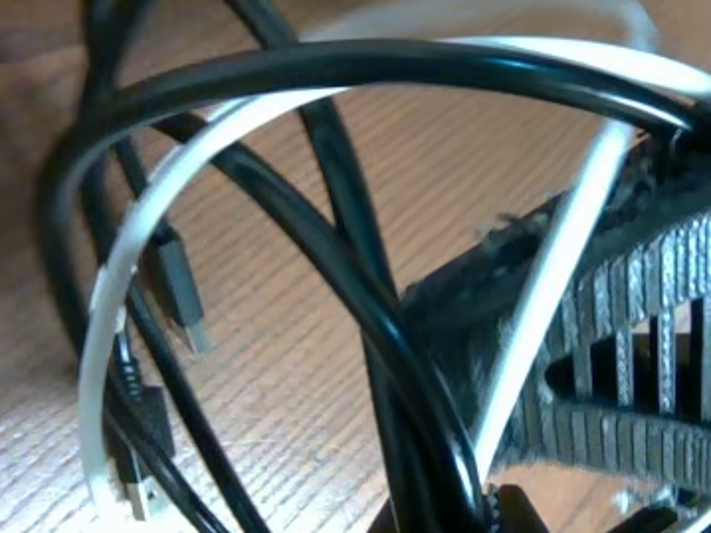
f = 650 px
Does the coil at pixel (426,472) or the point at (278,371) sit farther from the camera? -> point at (278,371)
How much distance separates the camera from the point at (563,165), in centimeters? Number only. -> 28.1
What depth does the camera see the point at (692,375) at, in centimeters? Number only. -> 7.0
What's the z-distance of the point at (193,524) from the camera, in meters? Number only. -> 0.176
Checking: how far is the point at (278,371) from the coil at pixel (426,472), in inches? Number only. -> 5.4
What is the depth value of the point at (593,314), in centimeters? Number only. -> 6.7
